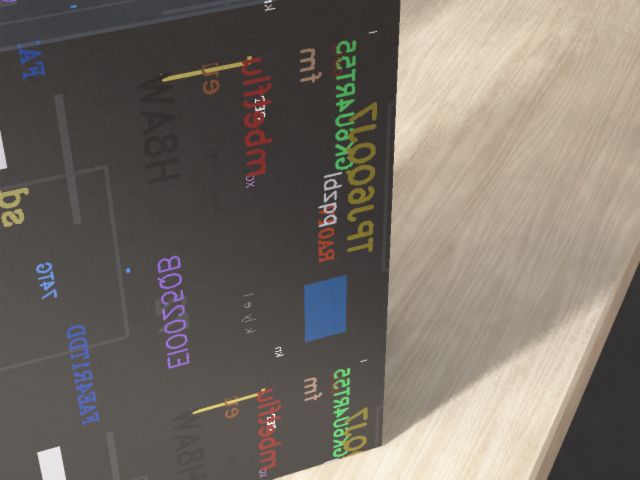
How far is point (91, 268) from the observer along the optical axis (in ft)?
1.250

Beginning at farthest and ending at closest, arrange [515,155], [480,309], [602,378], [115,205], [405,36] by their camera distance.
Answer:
[602,378], [405,36], [515,155], [480,309], [115,205]

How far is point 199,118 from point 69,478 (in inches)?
5.67

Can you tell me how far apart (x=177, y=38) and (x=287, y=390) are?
0.151 meters

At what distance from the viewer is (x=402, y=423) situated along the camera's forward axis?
0.495 m

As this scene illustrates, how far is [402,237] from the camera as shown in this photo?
59.0 cm

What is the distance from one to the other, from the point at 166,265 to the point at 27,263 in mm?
44

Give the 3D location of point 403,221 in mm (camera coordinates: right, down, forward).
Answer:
(40, -9, 600)

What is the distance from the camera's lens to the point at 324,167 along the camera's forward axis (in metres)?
0.393

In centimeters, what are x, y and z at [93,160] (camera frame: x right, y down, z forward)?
(-6.5, -2.3, 35.9)

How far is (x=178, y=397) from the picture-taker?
42.7cm

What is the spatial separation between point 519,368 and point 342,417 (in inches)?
3.66

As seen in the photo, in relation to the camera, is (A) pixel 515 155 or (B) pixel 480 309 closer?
(B) pixel 480 309

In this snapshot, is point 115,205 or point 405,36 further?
point 405,36

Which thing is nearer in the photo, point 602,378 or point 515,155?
point 515,155

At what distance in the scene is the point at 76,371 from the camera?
40.3cm

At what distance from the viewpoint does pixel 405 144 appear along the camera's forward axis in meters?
0.652

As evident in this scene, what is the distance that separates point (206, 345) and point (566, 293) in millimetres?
204

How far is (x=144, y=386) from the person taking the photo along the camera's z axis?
418 millimetres

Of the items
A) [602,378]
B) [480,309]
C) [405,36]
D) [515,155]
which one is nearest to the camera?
[480,309]

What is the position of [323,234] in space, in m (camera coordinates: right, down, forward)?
(0.001, -0.002, 0.409)

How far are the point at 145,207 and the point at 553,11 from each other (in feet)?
1.504

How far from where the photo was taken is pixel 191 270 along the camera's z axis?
0.397 metres
